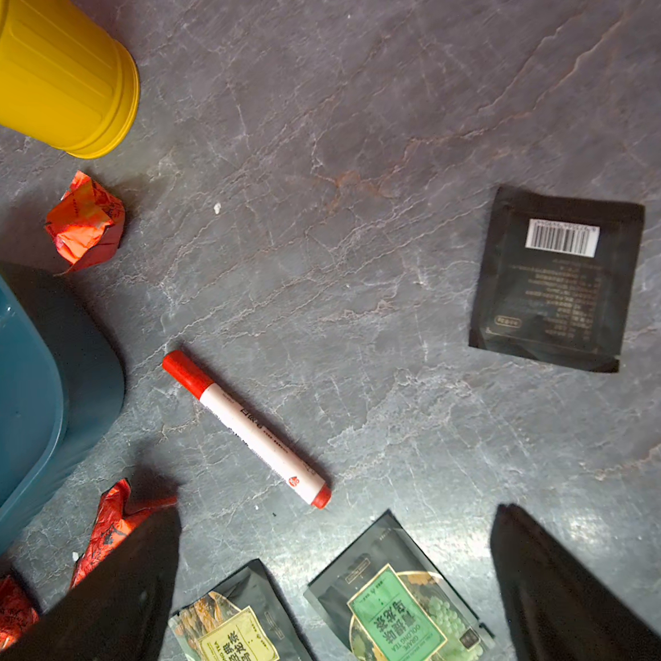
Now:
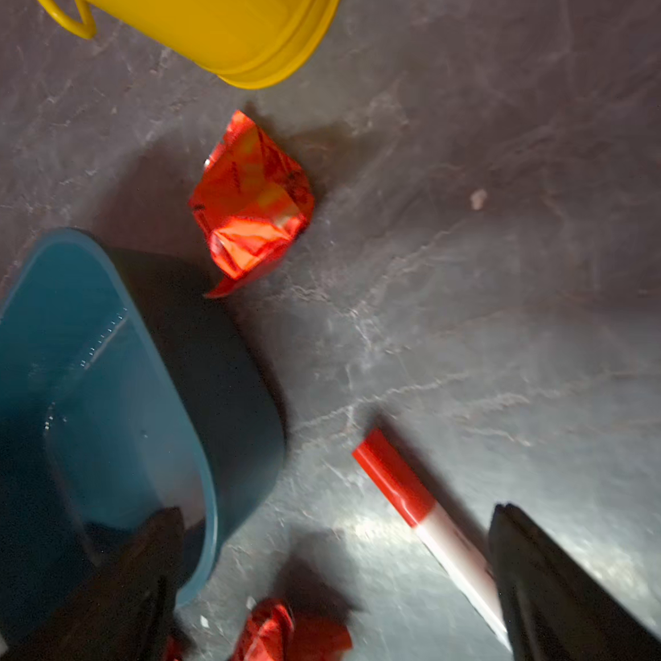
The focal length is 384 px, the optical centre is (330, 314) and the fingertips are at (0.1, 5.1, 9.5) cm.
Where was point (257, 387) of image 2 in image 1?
[104, 345]
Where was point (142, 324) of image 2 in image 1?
[17, 304]
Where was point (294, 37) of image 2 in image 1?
[109, 128]
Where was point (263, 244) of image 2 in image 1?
[90, 239]
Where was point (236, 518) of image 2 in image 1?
[78, 428]
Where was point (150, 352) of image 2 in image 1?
[25, 322]
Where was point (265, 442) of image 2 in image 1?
[106, 375]
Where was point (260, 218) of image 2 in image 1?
[86, 225]
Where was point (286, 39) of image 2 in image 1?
[104, 129]
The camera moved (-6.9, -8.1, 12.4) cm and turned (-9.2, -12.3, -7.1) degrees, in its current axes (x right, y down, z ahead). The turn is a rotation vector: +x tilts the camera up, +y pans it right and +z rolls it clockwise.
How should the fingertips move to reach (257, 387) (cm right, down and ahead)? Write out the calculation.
In image 1: (104, 345)
Lens distortion: small
Corrected for the turn = (104, 345) rotated by (9.2, 12.3, 7.1) degrees = (205, 262)
Shift in y = 262 − 387 = -125 px
Pixels from centre = 262 − 314 = -52 px
Depth = (focal length × move down − pixels from centre × move ahead) / shift = (384 × (-8.1) − (-52) × 12.4) / (-125) = (-3110.4 − (-644.8)) / (-125) = -2465.6 / (-125) = 19.7 cm
Right of the camera ≈ -3.7 cm
Down from the camera ≈ 3.5 cm
Offset = (right, down, depth) − fingertips = (-3.7, 3.5, 19.7) − (0.1, 5.1, 9.5) = (-3.8, -1.6, 10.2) cm
Between the fingers? no
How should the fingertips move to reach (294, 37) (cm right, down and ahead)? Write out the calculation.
In image 1: (109, 128)
Lens distortion: small
Corrected for the turn = (109, 128) rotated by (9.2, 12.3, 7.1) degrees = (220, 45)
Shift in x = 220 − 294 = -74 px
Pixels from centre = 220 − 330 = -110 px
Depth = (focal length × move right − pixels from centre × move ahead) / shift = (384 × (-6.9) − (-110) × 12.4) / (-74) = (-2649.6 − (-1364)) / (-74) = -1285.6 / (-74) = 17.4 cm
Right of the camera ≈ -1.6 cm
Down from the camera ≈ -11.7 cm
Offset = (right, down, depth) − fingertips = (-1.6, -11.7, 17.4) − (0.1, 5.1, 9.5) = (-1.7, -16.8, 7.9) cm
Between the fingers? no
